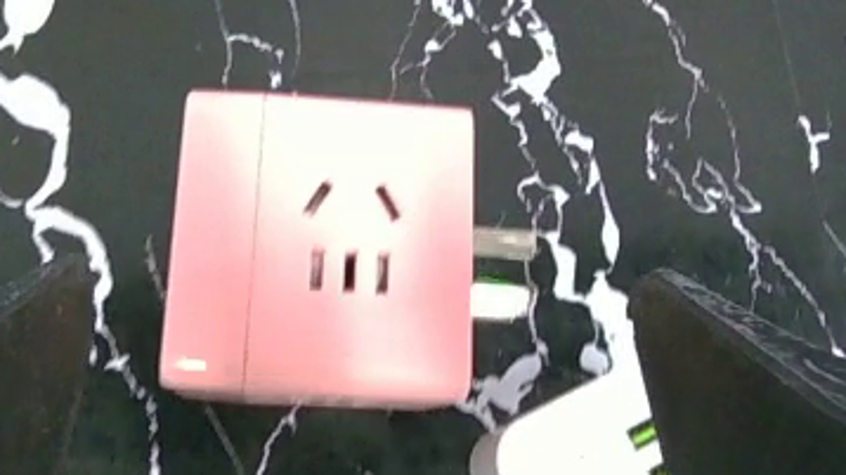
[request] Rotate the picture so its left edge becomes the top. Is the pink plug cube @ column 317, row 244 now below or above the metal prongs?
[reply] Above
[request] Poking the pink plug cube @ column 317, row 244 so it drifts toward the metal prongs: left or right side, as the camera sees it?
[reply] Left
